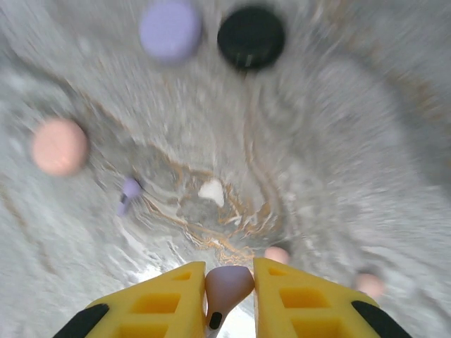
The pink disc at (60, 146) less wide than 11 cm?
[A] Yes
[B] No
[A] Yes

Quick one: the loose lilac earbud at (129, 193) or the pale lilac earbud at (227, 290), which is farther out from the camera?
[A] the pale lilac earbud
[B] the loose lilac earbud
[B] the loose lilac earbud

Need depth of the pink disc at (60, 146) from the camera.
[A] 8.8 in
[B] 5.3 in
[A] 8.8 in

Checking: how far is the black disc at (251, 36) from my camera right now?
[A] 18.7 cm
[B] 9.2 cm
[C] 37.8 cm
[A] 18.7 cm

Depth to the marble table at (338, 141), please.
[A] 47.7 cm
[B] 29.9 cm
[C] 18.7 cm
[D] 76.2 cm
[C] 18.7 cm

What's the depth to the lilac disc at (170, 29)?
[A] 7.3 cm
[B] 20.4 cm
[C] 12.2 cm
[B] 20.4 cm

